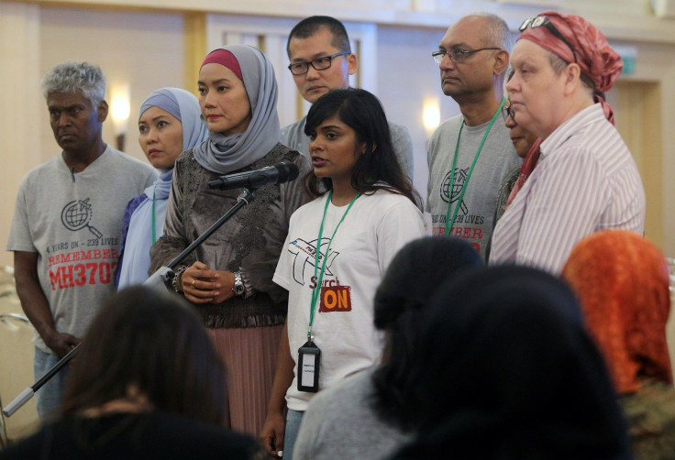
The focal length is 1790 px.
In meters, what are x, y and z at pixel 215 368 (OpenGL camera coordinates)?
(-0.20, -0.22, -2.90)

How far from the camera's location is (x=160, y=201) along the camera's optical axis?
7086mm

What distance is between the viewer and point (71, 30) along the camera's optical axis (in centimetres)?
1278

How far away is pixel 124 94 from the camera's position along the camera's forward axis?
13.0 metres

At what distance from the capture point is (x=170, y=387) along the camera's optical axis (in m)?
2.78

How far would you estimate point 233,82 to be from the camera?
6344mm

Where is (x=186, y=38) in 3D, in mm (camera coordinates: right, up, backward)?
(-1142, 1454, -13578)

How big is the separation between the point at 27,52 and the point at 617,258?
9680mm

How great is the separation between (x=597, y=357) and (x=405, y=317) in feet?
2.88

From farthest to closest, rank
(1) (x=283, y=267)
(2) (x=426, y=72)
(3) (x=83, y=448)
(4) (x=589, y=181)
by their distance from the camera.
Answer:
(2) (x=426, y=72) → (1) (x=283, y=267) → (4) (x=589, y=181) → (3) (x=83, y=448)

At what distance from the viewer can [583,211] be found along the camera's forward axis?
4301 mm

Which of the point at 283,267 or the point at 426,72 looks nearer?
the point at 283,267

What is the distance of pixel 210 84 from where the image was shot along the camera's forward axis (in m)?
6.36

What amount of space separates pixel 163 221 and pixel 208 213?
911 millimetres

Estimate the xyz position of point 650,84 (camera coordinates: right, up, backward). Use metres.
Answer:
(2.95, 1.37, -16.92)

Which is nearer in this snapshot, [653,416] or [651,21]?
[653,416]

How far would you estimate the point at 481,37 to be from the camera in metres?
6.79

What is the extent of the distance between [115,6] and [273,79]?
6.53m

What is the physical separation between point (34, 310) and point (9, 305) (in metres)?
2.53

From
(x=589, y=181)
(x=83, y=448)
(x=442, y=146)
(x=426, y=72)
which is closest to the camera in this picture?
(x=83, y=448)

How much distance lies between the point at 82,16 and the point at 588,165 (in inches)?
352

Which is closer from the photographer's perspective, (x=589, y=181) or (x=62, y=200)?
(x=589, y=181)

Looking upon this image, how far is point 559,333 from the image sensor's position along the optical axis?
7.23 ft
